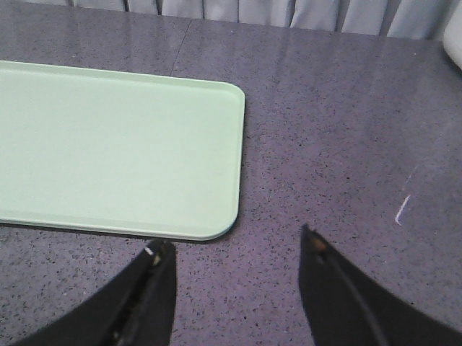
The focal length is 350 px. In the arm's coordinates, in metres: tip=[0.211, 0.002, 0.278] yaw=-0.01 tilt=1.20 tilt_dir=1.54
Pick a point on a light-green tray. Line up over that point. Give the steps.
Light-green tray: pixel (110, 151)
Spot straight below the gripper: below the picture
Offset right in the picture ≈ -0.131 m
Offset up in the picture ≈ 0.242 m
Picture right, in the arm's axes = (cos(yaw), sin(yaw)) = (cos(-0.01), sin(-0.01)) = (1.000, -0.010)
Picture up, in the arm's axes = (-sin(yaw), cos(yaw)) = (0.010, 1.000)
Move = offset right × picture right + offset up × picture up = -0.131 × (1.000, -0.010) + 0.242 × (0.010, 1.000) = (-0.129, 0.243) m
Goal = tip + move = (0.211, 0.002) + (-0.129, 0.243) = (0.082, 0.245) m
Distance to move = √((-0.129)² + 0.243²) = 0.275 m
Lined up before the move (within 0.02 m)? 0.275 ≥ 0.02, so no
